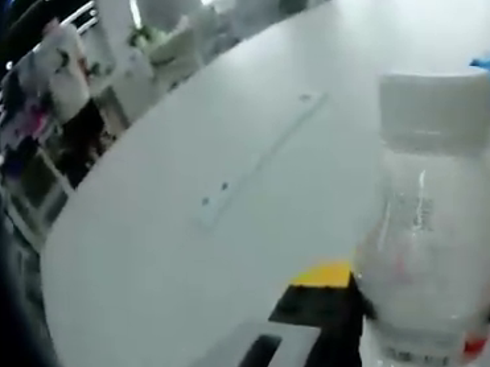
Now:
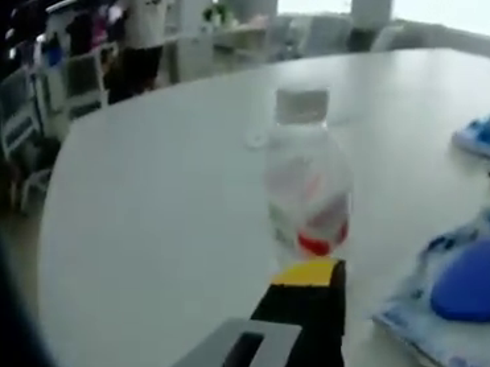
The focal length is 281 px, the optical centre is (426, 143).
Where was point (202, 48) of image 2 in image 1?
[137, 76]
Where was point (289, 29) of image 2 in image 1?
[217, 16]
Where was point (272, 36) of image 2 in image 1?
[202, 31]
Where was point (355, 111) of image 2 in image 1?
[317, 96]
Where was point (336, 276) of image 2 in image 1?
on the gripper
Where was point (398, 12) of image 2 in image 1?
out of view
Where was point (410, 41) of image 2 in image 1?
out of view
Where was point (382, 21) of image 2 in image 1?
out of view
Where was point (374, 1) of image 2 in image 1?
out of view
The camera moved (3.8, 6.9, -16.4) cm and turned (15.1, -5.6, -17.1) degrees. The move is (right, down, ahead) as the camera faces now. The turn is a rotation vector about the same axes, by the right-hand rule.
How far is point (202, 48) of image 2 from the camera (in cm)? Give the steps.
Match in image 1: (137, 76)
Lens distortion: too large to triangulate
Depth ≈ 205.4 cm
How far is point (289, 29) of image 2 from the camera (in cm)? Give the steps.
Match in image 1: (217, 16)
Lens distortion: too large to triangulate
Depth ≈ 242.2 cm
